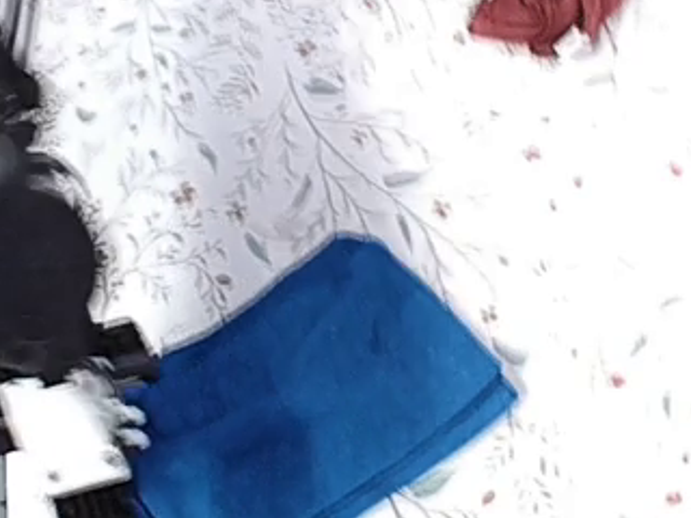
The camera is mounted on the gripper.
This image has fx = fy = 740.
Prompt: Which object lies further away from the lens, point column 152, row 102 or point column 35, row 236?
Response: point column 152, row 102

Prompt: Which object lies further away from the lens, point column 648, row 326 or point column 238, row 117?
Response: point column 238, row 117

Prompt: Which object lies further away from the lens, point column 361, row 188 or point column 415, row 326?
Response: point column 361, row 188

